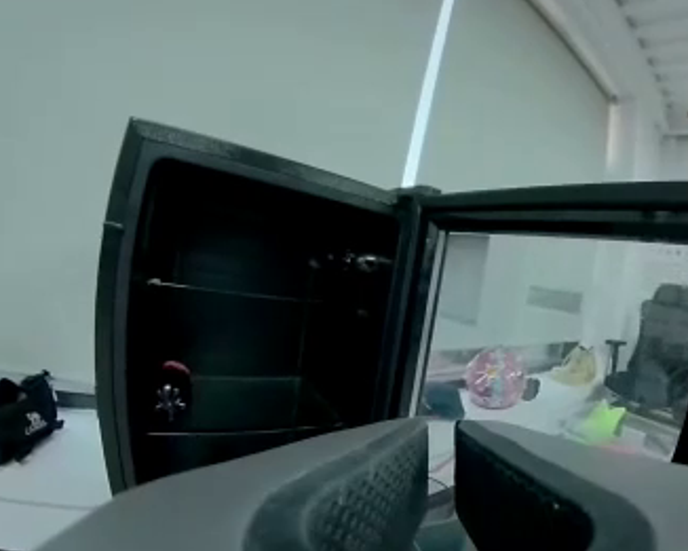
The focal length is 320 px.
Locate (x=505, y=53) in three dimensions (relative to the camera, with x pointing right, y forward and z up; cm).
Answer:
(71.2, 119.2, 108.0)

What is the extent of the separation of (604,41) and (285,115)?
2.152 m

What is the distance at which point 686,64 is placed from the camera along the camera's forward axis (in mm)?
1208

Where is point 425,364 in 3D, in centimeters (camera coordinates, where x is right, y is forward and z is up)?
(11.3, 44.4, -13.0)

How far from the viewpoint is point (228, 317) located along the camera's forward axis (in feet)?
2.175

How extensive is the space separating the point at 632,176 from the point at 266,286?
2470mm

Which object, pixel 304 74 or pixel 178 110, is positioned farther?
pixel 304 74

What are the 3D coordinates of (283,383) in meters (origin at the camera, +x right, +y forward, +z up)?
(-0.140, 0.720, -0.239)

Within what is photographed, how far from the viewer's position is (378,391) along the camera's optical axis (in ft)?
1.490

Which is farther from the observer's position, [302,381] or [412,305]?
[302,381]

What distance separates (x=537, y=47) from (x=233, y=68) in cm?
155.7

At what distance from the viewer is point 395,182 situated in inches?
42.43

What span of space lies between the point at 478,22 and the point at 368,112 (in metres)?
0.783

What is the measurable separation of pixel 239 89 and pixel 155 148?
2.158 feet

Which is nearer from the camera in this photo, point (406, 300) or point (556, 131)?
point (406, 300)

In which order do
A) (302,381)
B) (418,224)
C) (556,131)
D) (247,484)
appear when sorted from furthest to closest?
(556,131), (302,381), (418,224), (247,484)

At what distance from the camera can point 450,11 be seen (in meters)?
1.041

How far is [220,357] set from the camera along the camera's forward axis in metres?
0.666

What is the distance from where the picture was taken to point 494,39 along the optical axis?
1154 millimetres

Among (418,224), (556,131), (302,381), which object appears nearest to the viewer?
(418,224)

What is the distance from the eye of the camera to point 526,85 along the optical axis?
1279 millimetres

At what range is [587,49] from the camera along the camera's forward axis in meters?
1.364

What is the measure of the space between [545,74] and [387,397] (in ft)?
6.134
